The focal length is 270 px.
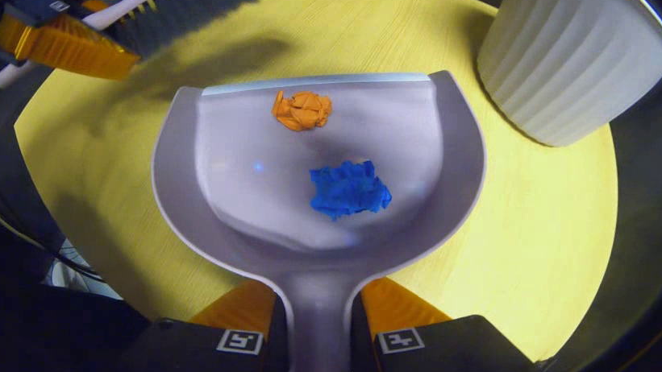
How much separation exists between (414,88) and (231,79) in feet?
0.568

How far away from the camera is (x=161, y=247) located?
17.6cm

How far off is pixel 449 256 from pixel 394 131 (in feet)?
0.358

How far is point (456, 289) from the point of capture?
160 mm

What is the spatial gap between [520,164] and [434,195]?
0.109 metres

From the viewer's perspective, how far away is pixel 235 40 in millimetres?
236

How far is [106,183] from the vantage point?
189 mm

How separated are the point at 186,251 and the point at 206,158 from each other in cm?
8.6

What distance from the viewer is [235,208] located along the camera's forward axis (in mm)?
164

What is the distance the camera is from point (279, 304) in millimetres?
105

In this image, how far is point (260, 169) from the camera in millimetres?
169

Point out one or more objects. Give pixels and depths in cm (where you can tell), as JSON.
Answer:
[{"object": "white garbage bin", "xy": [566, 51]}, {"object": "blue paper ball", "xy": [350, 189], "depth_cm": 15.6}, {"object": "dustpan", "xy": [256, 208], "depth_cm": 16.4}, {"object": "orange paper ball", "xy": [301, 109], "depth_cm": 16.3}]

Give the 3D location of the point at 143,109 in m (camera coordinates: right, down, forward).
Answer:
(-0.200, -0.086, 0.211)

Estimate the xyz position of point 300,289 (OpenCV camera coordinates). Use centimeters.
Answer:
(-1.4, 5.8, 11.6)

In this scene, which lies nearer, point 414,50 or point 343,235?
point 343,235

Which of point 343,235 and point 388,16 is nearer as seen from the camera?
point 343,235

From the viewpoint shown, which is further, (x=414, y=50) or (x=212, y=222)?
(x=414, y=50)

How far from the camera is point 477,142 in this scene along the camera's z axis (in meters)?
0.132
